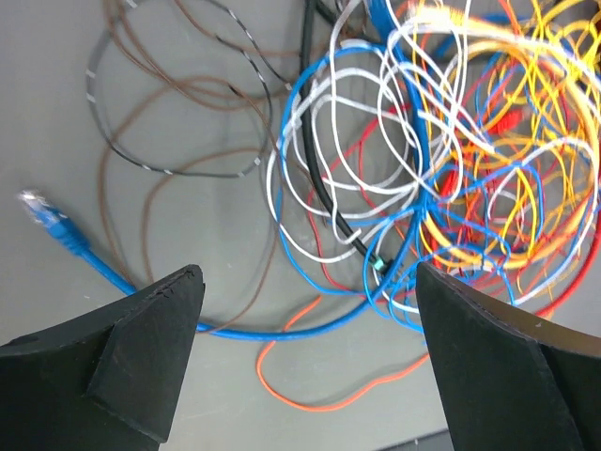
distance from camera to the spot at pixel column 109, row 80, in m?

around 0.206 meters

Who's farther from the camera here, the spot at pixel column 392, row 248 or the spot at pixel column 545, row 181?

the spot at pixel column 545, row 181

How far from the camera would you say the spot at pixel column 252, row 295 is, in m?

around 0.260 meters

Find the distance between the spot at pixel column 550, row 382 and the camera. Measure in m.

around 0.065 meters

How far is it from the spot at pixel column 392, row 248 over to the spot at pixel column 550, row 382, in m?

around 0.228 meters

